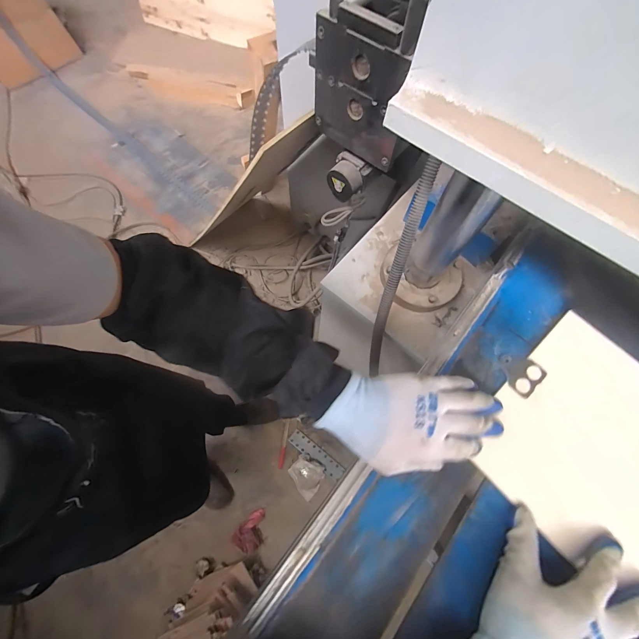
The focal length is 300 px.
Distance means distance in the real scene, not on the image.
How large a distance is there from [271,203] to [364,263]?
4.451 ft

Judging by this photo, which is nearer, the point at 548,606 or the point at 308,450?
the point at 548,606

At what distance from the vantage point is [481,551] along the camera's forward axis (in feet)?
1.026

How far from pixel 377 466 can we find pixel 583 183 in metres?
0.288

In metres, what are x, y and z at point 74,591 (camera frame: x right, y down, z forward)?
(-0.882, 0.982, 1.098)

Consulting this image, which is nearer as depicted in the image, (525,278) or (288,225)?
(525,278)

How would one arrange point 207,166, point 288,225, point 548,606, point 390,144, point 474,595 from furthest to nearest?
point 207,166, point 288,225, point 390,144, point 474,595, point 548,606

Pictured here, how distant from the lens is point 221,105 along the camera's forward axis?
211.9 centimetres

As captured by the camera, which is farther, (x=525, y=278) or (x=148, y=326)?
(x=525, y=278)

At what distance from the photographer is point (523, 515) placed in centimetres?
31.4

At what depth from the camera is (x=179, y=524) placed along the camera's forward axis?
1.175 metres

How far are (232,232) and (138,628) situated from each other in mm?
1647

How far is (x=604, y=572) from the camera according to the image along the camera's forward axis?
0.280 metres

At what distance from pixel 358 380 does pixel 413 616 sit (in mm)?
230

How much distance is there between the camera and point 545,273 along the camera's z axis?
44.4 cm

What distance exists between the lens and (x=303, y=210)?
150.8 cm

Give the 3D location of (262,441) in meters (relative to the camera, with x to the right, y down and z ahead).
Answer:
(-0.241, 0.515, 1.287)

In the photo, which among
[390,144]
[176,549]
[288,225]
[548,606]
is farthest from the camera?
[288,225]

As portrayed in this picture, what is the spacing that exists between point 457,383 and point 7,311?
1.283 ft

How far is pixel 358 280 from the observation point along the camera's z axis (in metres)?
0.561

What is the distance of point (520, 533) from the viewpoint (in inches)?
11.98

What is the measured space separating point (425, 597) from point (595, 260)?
49.0cm

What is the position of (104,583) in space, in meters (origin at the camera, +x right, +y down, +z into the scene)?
(-0.784, 0.961, 1.108)
